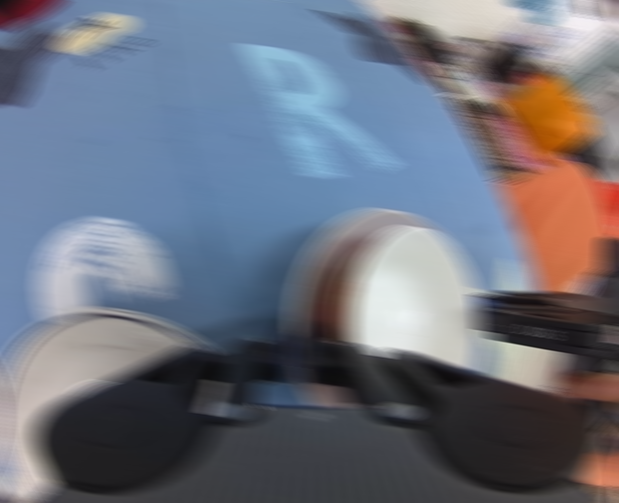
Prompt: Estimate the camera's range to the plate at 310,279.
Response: Somewhere near 0.145 m.

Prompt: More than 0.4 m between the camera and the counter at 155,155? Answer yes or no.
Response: no

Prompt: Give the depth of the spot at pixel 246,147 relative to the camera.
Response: Around 0.226 m.

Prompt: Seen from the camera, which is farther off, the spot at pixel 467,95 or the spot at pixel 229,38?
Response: Probably the spot at pixel 467,95.

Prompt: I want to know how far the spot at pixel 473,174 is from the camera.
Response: The spot at pixel 473,174 sits about 0.376 m away.

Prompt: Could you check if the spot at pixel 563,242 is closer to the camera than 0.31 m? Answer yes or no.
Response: no

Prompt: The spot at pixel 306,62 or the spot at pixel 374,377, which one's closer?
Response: The nearer one is the spot at pixel 374,377.

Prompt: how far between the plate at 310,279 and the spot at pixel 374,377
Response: About 0.076 m.

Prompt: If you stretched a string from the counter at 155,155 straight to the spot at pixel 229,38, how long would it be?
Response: About 0.199 m.

